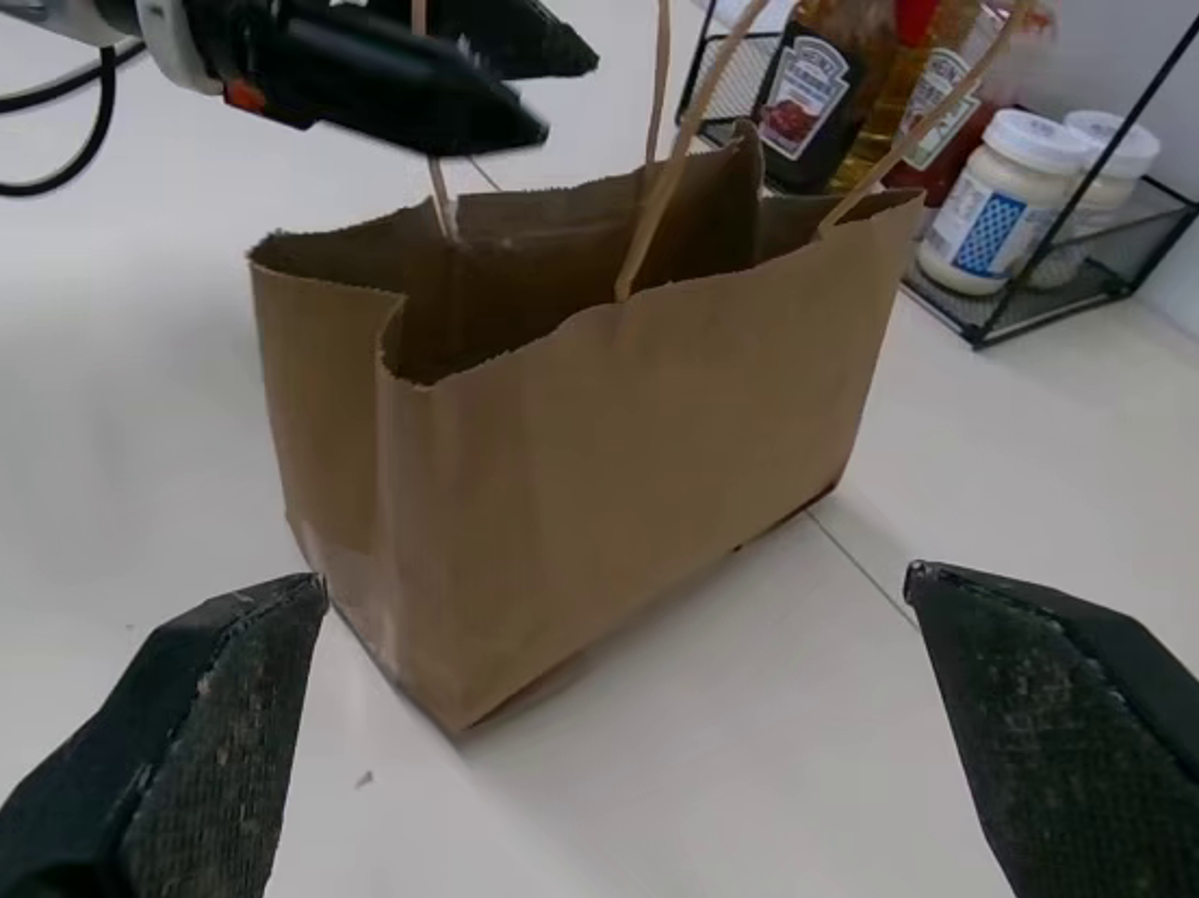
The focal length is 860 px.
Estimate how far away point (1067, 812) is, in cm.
7.2
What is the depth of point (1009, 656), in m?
0.081
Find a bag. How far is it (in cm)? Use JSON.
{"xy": [521, 454], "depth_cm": 22.8}
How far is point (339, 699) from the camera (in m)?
0.281
